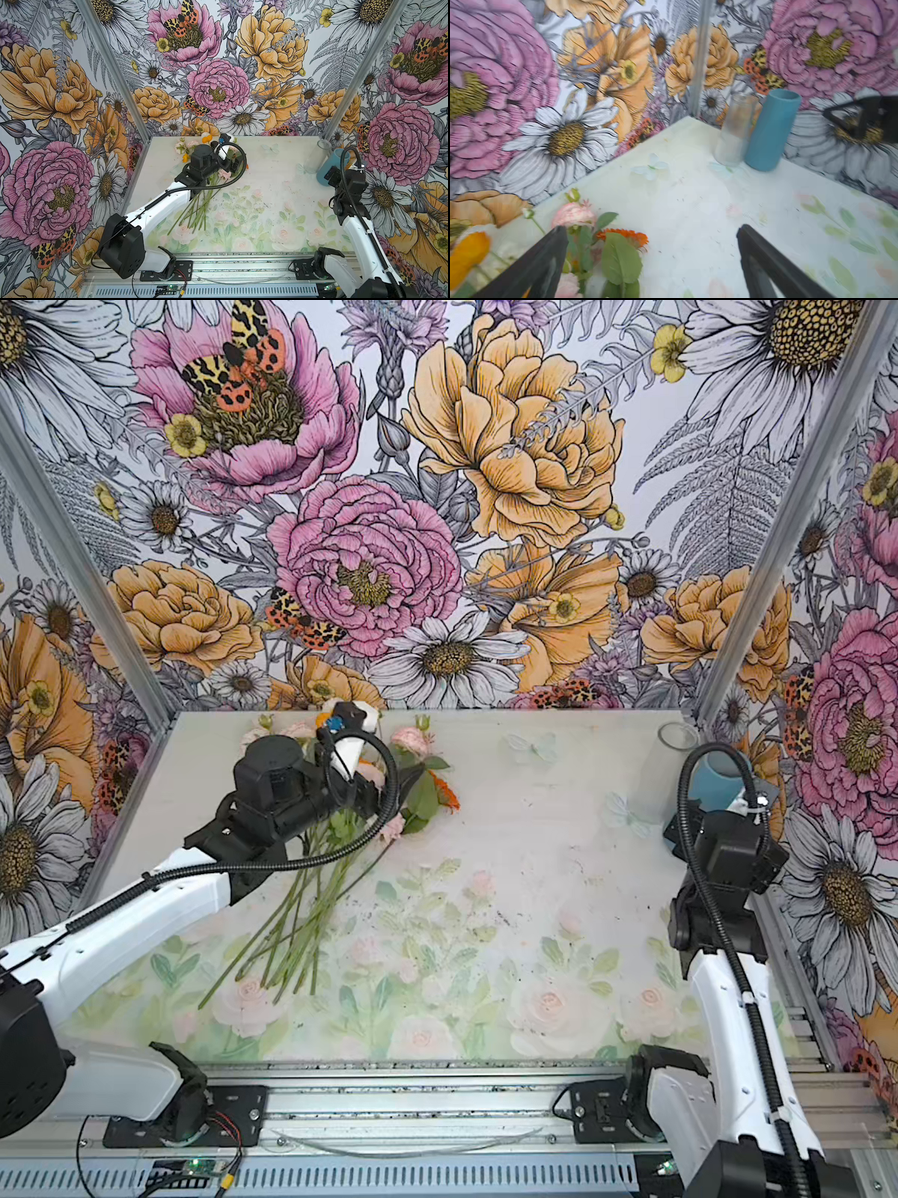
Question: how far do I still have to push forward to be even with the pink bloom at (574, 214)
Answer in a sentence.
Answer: The pink bloom at (574, 214) is 7.3in ahead.

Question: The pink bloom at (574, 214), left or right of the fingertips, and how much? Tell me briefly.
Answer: 6.0in to the left, approximately.

